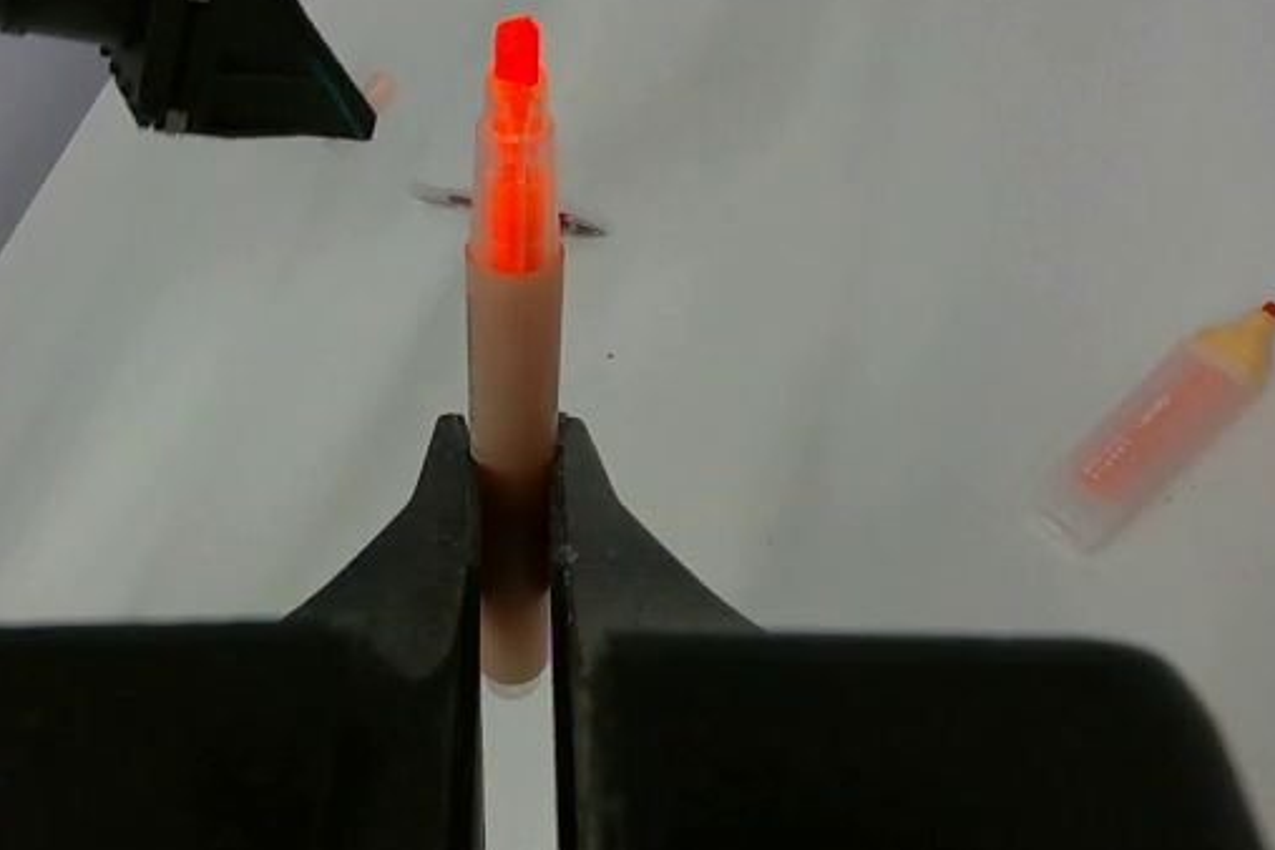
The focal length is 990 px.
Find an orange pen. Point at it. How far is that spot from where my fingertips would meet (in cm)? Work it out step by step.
Where the fingertips would meet: at (521, 443), depth: about 14.9 cm
Orange pen: at (514, 252), depth: about 10.2 cm
Forward = object depth - fingertip depth = 10.2 - 14.9 = -4.7 cm
Right of the fingertips: about 0.0 cm
Down from the fingertips: about -2.6 cm
Total distance = sqrt(forward^2 + right^2 + down^2) = sqrt((-4.7)^2 + 0.0^2 + (-2.6)^2) = 5.4 cm
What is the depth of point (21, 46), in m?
0.80
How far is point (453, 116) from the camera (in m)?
0.57
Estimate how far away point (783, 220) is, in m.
0.43
